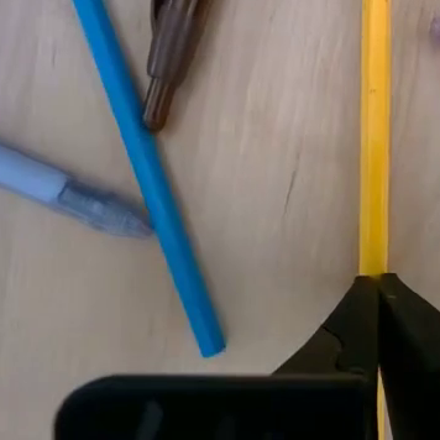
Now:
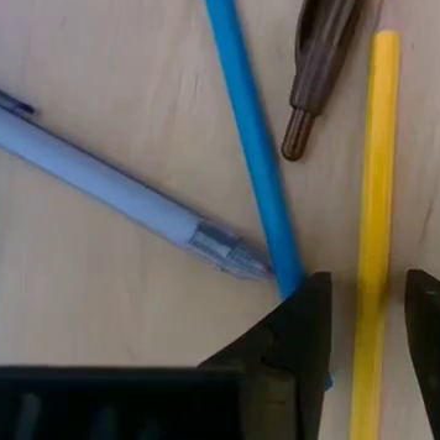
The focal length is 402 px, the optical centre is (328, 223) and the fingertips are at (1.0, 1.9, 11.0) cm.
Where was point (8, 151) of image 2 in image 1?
out of view
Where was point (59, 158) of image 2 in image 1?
out of view
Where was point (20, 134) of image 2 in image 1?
out of view
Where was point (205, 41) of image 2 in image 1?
[64, 6]
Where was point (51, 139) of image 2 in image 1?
out of view
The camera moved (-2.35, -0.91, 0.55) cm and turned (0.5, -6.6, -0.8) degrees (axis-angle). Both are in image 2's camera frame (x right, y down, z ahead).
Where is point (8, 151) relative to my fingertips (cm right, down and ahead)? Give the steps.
Same point in image 1: out of view, so can't triangulate
Depth ~ 10.8 cm
Right of the camera = (x - centre x) * depth / focal length = (8 - 328) * 10.8 / 402 = -8.6 cm
Down from the camera = (y - centre y) * depth / focal length = (151 - 223) * 10.8 / 402 = -1.9 cm
Offset = (right, down, depth) - fingertips = (-8.6, -1.9, 10.8) - (1.0, 1.9, 11.0) = (-9.6, -3.8, -0.2) cm
If I closed now, would that point be between the fingertips? no
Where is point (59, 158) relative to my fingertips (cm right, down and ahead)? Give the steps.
Same point in image 1: out of view, so can't triangulate
Depth ~ 10.5 cm
Right of the camera = (x - centre x) * depth / focal length = (59 - 328) * 10.5 / 402 = -7.0 cm
Down from the camera = (y - centre y) * depth / focal length = (158 - 223) * 10.5 / 402 = -1.7 cm
Offset = (right, down, depth) - fingertips = (-7.0, -1.7, 10.5) - (1.0, 1.9, 11.0) = (-8.0, -3.6, -0.5) cm
If I closed now, would that point be between the fingertips? no
